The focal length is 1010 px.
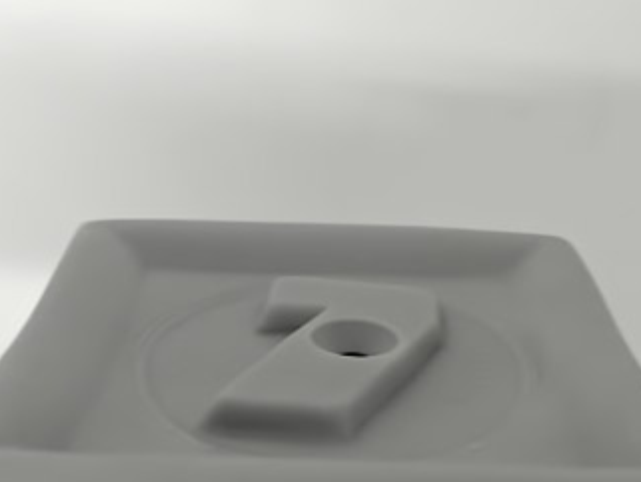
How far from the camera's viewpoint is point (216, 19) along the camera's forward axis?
17.5 centimetres

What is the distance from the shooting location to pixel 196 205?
185mm

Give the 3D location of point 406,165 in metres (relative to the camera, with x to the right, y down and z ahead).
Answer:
(0.015, -0.014, 0.181)

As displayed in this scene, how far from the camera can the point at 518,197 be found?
18.2 centimetres

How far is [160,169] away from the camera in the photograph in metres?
0.183

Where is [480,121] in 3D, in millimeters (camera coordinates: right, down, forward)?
(28, -21, 178)

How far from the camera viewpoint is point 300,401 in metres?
0.078

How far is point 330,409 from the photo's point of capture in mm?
78

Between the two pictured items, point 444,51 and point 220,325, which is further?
point 444,51

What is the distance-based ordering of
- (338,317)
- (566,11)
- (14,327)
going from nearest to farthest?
(338,317) < (566,11) < (14,327)

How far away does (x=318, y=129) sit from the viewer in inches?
7.09

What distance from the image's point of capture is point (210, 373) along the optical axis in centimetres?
8.5

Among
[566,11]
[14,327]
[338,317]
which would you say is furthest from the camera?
[14,327]

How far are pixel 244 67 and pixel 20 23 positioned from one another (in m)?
0.039

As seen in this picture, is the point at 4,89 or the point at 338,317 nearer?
the point at 338,317

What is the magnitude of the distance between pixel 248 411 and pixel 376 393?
0.42 inches

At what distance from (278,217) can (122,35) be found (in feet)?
0.138

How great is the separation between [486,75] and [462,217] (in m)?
0.026

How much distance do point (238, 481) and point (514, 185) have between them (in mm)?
122

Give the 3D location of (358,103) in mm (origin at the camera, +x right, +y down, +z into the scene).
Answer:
(7, -24, 178)

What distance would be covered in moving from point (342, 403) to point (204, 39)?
0.364ft

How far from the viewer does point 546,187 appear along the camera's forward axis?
181 millimetres
